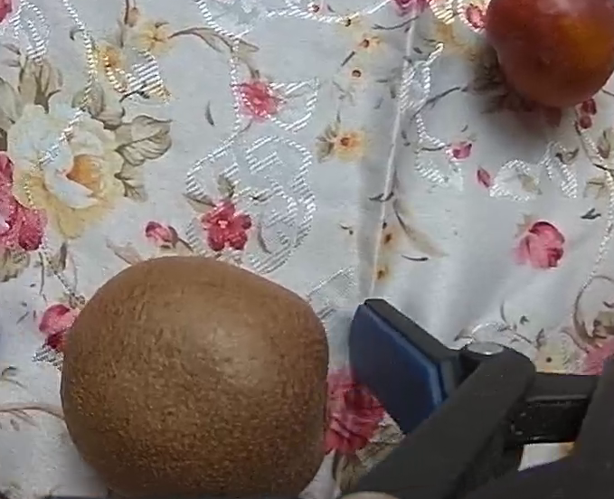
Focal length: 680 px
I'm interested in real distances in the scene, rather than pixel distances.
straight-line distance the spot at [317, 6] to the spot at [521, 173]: 6.9 cm
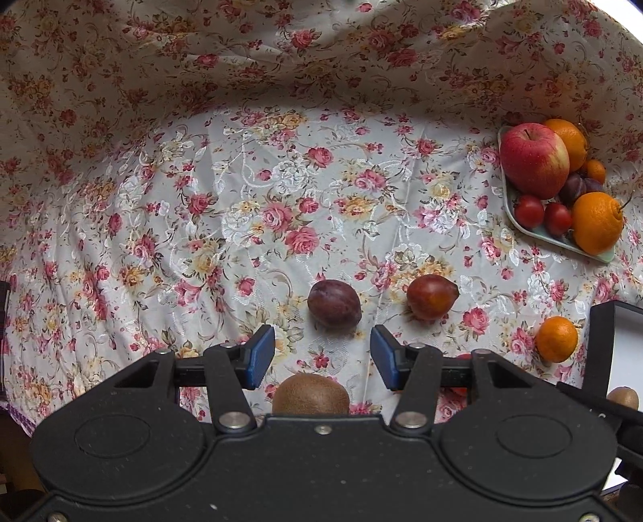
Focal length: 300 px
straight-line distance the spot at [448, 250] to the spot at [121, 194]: 34.0 cm
